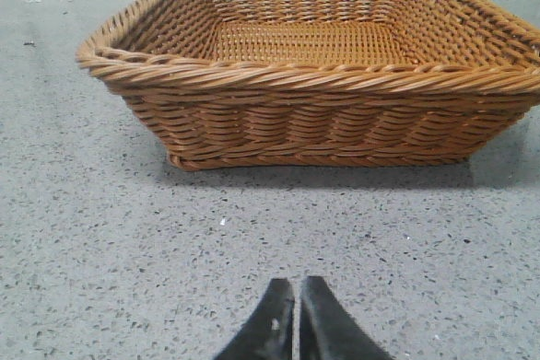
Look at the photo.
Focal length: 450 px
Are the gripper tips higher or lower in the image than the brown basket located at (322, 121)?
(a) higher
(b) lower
(b) lower
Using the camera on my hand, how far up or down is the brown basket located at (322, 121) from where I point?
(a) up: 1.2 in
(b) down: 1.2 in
(a) up: 1.2 in
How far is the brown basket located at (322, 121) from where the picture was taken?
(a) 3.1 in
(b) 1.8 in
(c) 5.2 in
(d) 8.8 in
(d) 8.8 in
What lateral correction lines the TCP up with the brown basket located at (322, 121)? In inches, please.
Right: 0.6 in
